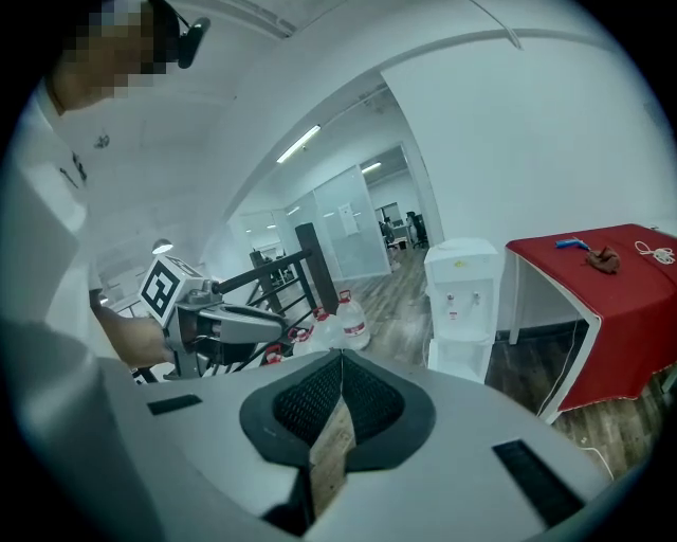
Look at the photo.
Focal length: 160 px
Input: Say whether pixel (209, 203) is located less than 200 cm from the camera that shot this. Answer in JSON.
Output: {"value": false}
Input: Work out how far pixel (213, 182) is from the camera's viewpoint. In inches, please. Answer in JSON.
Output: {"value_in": 88.8}
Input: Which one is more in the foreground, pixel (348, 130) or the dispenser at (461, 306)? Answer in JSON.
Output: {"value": "dispenser at (461, 306)"}
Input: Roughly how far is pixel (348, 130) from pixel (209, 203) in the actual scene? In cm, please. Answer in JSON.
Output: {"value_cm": 313.6}
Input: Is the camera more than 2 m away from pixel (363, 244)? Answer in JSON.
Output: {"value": true}
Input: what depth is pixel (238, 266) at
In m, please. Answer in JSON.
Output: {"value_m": 3.276}
